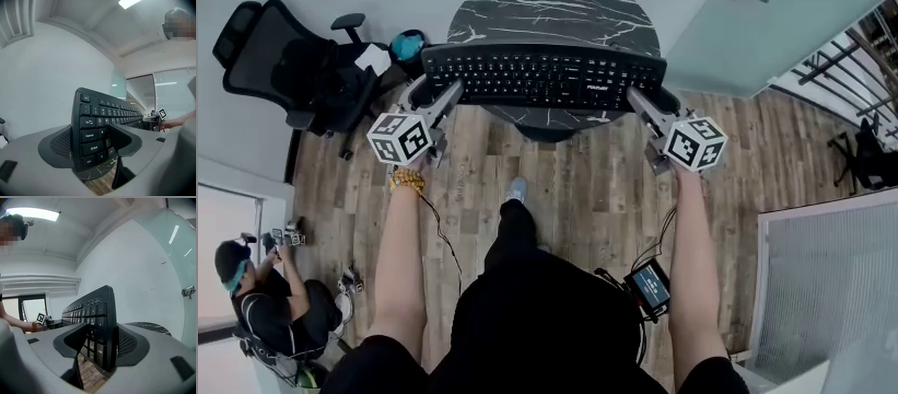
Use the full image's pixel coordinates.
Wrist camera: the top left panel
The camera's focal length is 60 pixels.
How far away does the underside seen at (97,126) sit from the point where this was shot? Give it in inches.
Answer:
4.0
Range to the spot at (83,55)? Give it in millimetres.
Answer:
989
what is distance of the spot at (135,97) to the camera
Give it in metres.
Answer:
3.327
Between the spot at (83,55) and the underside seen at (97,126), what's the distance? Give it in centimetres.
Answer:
130.4
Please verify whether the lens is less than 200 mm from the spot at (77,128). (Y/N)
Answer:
Y.
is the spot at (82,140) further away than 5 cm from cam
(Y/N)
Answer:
Y.
